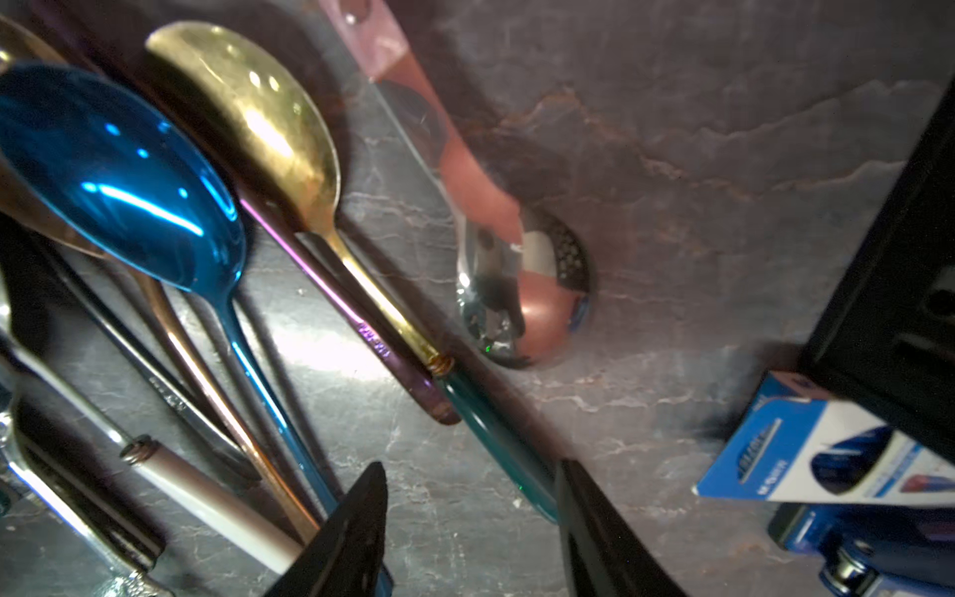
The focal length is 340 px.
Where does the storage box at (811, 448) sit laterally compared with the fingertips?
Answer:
Roughly 12.5 cm to the right for the storage box at (811, 448).
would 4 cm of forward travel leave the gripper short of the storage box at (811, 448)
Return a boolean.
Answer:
False
